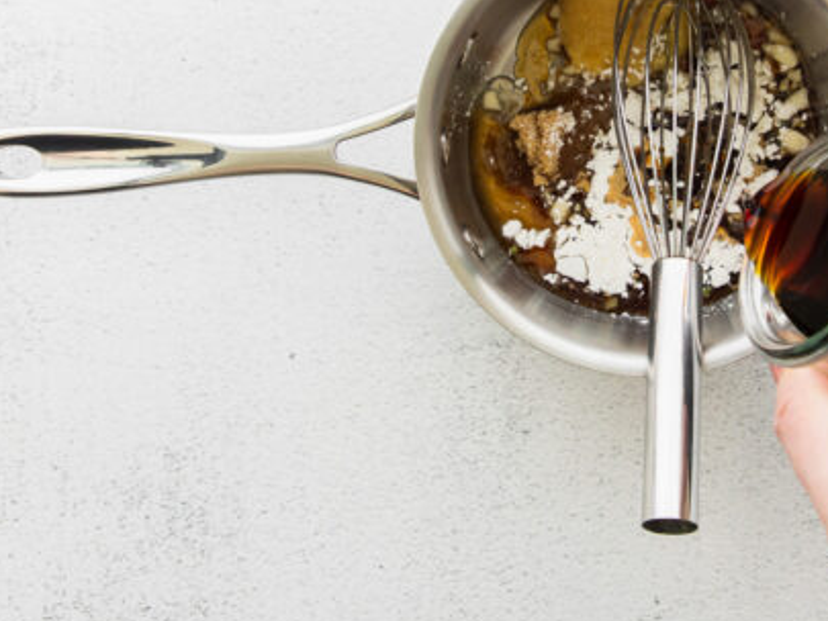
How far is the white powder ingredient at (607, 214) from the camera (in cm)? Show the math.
Edge pixels: (595, 140), (640, 290)
Actual span ~ 8.1 cm
Span in pixels = sqrt((640 - 595)**2 + (290 - 140)**2) = 157 px
Focal length ~ 1130 px
Distance from the camera = focal length * actual span / span in pixels = 1130 * 8.1 / 157 = 58.3 cm
